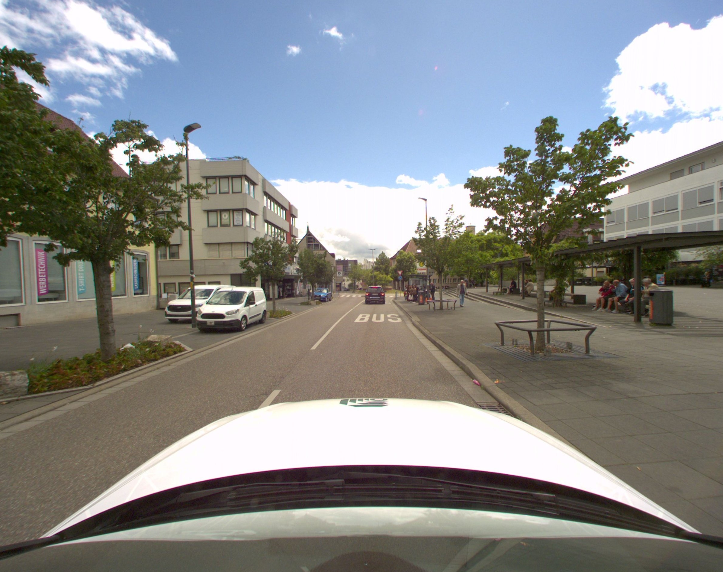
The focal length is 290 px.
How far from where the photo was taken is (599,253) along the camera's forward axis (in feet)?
43.8

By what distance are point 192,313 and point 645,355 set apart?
1510 cm

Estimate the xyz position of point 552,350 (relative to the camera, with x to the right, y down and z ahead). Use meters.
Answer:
(4.00, 1.35, 6.16)

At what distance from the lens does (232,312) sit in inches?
433

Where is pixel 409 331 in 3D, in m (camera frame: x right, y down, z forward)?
(1.74, 1.61, 10.51)

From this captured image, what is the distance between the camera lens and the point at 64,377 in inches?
198

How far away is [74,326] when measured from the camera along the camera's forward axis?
40.5ft

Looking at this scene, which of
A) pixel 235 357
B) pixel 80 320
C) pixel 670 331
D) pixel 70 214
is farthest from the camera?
pixel 80 320

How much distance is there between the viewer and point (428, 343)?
8.21 m

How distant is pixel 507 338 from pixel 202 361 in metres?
7.54

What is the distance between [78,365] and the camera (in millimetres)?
5608

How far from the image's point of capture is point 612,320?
31.4 ft

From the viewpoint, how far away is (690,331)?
24.4 feet

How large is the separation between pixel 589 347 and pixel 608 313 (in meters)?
6.68

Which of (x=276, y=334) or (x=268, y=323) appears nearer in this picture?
(x=276, y=334)

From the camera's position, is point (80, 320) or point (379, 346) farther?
point (80, 320)

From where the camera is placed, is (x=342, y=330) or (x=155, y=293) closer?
(x=342, y=330)

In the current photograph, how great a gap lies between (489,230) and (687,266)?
120ft

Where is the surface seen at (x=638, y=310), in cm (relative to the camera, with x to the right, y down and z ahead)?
(873, 76, 928)

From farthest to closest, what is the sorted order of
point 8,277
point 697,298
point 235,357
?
point 697,298 > point 8,277 > point 235,357

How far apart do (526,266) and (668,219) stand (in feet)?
76.1

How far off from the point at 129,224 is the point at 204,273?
24.0 metres

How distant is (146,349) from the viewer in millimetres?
6375
